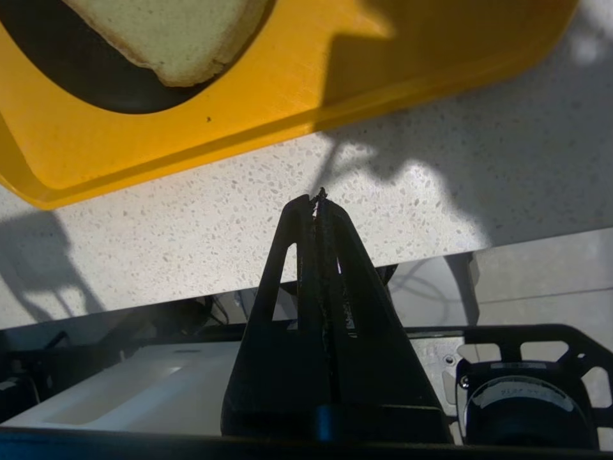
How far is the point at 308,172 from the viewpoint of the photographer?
10.24 inches

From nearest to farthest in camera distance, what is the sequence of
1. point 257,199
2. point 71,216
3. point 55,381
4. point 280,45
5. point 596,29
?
point 596,29
point 280,45
point 257,199
point 71,216
point 55,381

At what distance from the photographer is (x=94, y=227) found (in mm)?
329

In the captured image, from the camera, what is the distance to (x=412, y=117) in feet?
0.76

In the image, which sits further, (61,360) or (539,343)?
(61,360)

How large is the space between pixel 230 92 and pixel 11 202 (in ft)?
0.80

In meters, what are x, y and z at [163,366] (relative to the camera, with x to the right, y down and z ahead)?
(-0.156, 0.148, 0.436)

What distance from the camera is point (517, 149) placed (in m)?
0.22

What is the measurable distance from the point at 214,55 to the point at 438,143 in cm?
12.9

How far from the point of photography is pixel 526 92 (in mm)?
212

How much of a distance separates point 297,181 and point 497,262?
3.038ft

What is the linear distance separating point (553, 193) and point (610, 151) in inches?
1.18

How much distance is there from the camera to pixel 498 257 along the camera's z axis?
1.05 m

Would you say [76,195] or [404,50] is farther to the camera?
[76,195]

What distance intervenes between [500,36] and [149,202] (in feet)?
0.80

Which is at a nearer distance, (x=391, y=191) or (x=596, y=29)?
(x=596, y=29)

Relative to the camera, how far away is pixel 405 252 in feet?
0.86

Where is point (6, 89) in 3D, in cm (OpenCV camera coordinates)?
(-22.7, -10.7, 29.4)

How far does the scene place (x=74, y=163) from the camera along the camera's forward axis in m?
0.31

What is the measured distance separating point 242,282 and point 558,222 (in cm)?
20.3

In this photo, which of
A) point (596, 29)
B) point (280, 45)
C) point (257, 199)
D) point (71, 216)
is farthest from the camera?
point (71, 216)

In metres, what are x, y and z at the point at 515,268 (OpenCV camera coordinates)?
(0.504, 0.094, 1.043)

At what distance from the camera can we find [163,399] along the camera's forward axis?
339mm
